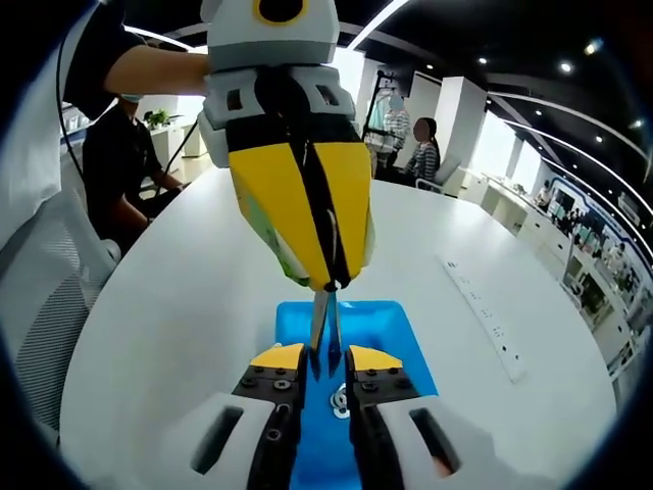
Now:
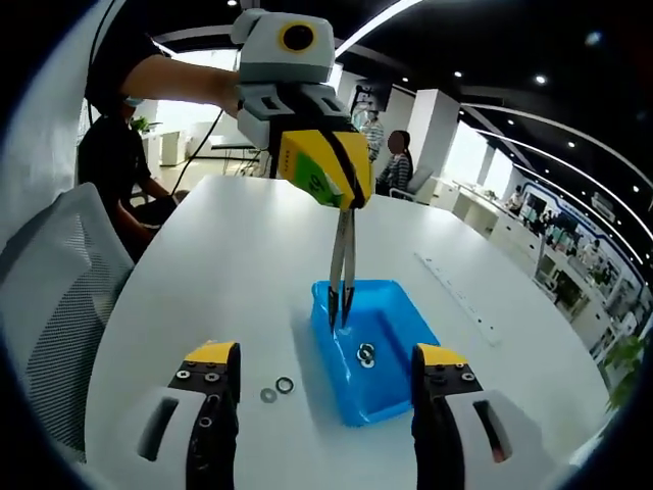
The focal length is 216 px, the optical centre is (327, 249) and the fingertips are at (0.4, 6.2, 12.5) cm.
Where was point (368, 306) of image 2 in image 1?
[362, 333]
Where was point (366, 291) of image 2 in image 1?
[361, 315]
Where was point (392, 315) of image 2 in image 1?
[388, 341]
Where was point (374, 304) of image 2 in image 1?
[369, 330]
